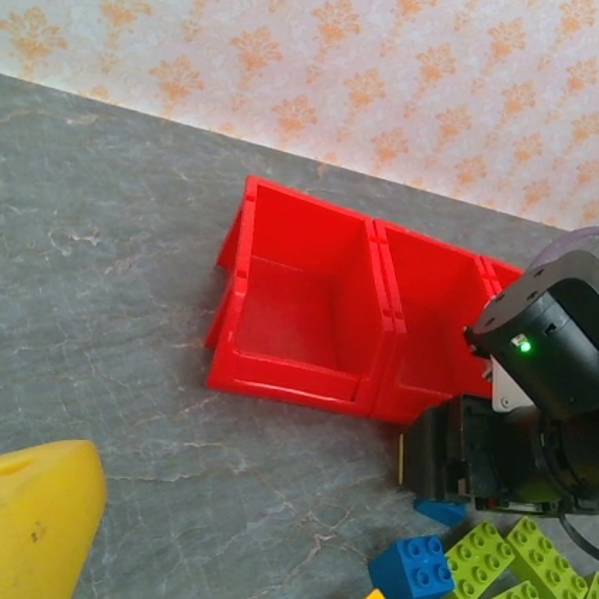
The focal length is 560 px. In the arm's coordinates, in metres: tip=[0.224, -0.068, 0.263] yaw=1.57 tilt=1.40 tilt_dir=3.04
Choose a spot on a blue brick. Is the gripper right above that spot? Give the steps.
Blue brick: pixel (410, 569)
Where the gripper would land: below the image
Offset right in the image ≈ 0.141 m
Offset up in the image ≈ 0.095 m
Image right, in the arm's axes = (cos(yaw), sin(yaw)) = (cos(1.57), sin(1.57)) = (0.001, 1.000)
Image up, in the arm's axes = (-sin(yaw), cos(yaw)) = (-1.000, 0.001)
Move = offset right * image right + offset up * image up = 0.141 * (0.001, 1.000) + 0.095 * (-1.000, 0.001) = (-0.095, 0.141) m
Target = tip + move = (0.224, -0.068) + (-0.095, 0.141) = (0.129, 0.073) m
Distance to move = sqrt((-0.095)^2 + 0.141^2) = 0.170 m
Lined up (within 0.02 m)? 0.170 >= 0.02, so no
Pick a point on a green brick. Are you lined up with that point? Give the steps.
Green brick: pixel (480, 557)
Where the gripper would land: below the image
Offset right in the image ≈ 0.209 m
Offset up in the image ≈ 0.124 m
Image right, in the arm's axes = (cos(yaw), sin(yaw)) = (cos(1.57), sin(1.57)) = (0.001, 1.000)
Image up, in the arm's axes = (-sin(yaw), cos(yaw)) = (-1.000, 0.001)
Move = offset right * image right + offset up * image up = 0.209 * (0.001, 1.000) + 0.124 * (-1.000, 0.001) = (-0.124, 0.209) m
Target = tip + move = (0.224, -0.068) + (-0.124, 0.209) = (0.100, 0.141) m
Distance to move = sqrt((-0.124)^2 + 0.209^2) = 0.243 m
Lined up (within 0.02 m)? 0.243 >= 0.02, so no
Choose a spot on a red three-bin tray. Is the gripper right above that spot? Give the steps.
Red three-bin tray: pixel (345, 311)
Where the gripper would land: below the image
Offset right in the image ≈ 0.096 m
Offset up in the image ≈ 0.304 m
Image right, in the arm's axes = (cos(yaw), sin(yaw)) = (cos(1.57), sin(1.57)) = (0.001, 1.000)
Image up, in the arm's axes = (-sin(yaw), cos(yaw)) = (-1.000, 0.001)
Move = offset right * image right + offset up * image up = 0.096 * (0.001, 1.000) + 0.304 * (-1.000, 0.001) = (-0.304, 0.096) m
Target = tip + move = (0.224, -0.068) + (-0.304, 0.096) = (-0.080, 0.028) m
Distance to move = sqrt((-0.304)^2 + 0.096^2) = 0.319 m
Lined up (within 0.02 m)? 0.319 >= 0.02, so no
